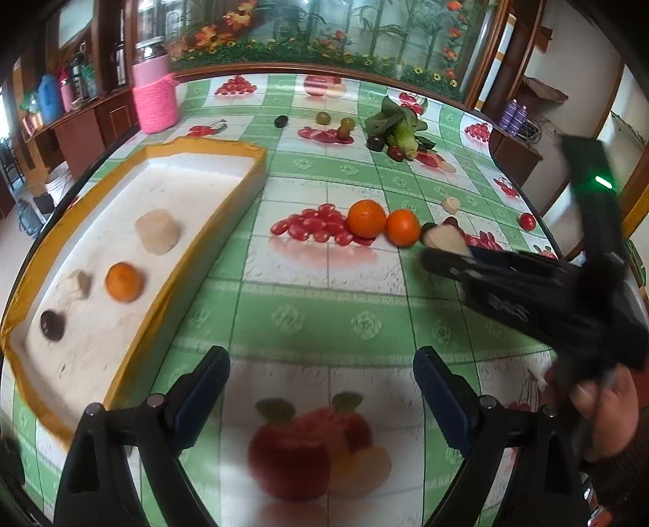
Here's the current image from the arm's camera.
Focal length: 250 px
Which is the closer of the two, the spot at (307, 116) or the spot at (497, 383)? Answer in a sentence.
The closer one is the spot at (497, 383).
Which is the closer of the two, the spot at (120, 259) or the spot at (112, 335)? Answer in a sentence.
The closer one is the spot at (112, 335).
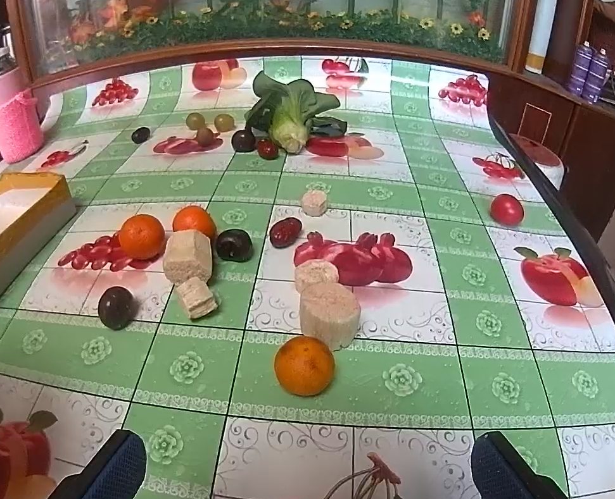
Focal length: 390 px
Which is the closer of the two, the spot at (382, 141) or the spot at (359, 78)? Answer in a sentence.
The closer one is the spot at (382, 141).
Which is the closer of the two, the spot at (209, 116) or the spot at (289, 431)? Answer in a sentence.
The closer one is the spot at (289, 431).
